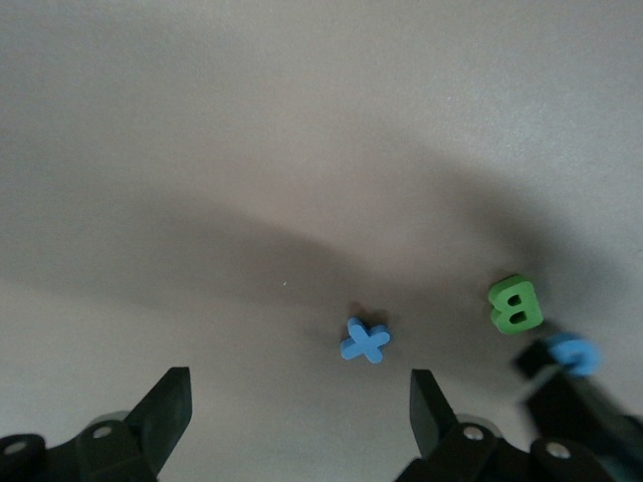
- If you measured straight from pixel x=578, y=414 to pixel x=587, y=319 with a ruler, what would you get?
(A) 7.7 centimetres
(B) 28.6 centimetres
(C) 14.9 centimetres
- (A) 7.7 centimetres
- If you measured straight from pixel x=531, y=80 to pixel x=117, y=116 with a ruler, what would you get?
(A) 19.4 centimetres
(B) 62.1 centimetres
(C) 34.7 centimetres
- (A) 19.4 centimetres
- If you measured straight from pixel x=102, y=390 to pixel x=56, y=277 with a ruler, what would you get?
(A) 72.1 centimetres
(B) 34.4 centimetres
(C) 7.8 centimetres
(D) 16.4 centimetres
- (C) 7.8 centimetres
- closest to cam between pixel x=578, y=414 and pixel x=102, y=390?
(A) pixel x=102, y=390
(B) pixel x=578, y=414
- (B) pixel x=578, y=414
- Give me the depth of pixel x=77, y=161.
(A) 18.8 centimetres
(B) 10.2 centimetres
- (A) 18.8 centimetres
